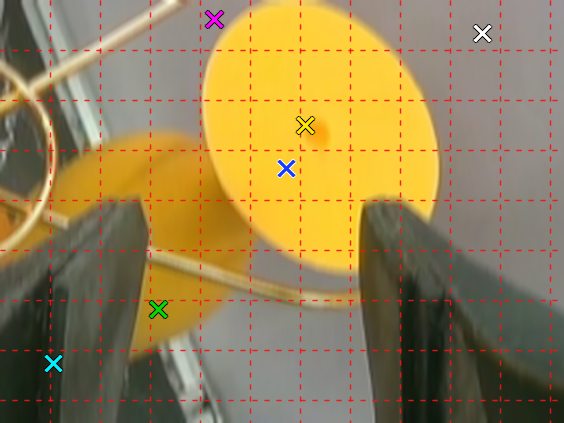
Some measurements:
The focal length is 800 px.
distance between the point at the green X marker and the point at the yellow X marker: 9.3 centimetres
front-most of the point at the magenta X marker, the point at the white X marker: The point at the white X marker
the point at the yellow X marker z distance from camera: 20.7 centimetres
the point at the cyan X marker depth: 9.5 centimetres
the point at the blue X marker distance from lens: 19.9 centimetres
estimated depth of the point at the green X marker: 26.6 centimetres
